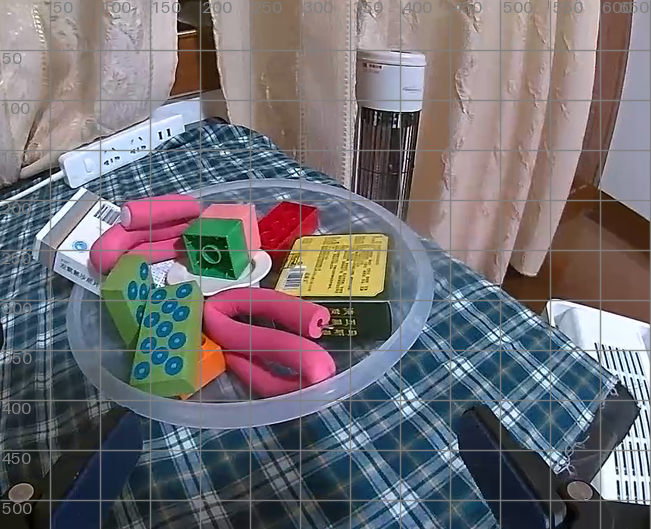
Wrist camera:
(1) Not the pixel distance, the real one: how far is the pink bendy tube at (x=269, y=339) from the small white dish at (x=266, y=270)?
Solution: 6.2cm.
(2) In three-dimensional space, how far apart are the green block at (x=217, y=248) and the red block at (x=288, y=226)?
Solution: 7.4cm.
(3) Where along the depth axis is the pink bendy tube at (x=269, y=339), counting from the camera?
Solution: 17.6cm.
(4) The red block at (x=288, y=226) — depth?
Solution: 28.2cm.
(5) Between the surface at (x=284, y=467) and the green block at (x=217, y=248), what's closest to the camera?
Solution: The surface at (x=284, y=467).
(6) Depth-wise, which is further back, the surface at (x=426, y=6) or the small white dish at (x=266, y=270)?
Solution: The surface at (x=426, y=6).
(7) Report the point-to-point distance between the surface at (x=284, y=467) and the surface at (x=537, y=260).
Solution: 146.8cm.
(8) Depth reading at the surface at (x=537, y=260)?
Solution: 134.8cm.
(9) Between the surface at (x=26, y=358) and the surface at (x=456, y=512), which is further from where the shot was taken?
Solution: The surface at (x=26, y=358).
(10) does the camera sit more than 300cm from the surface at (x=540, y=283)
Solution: No.
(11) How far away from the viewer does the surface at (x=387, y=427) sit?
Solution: 17.6cm.
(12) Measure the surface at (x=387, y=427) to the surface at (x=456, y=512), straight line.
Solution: 5.5cm.
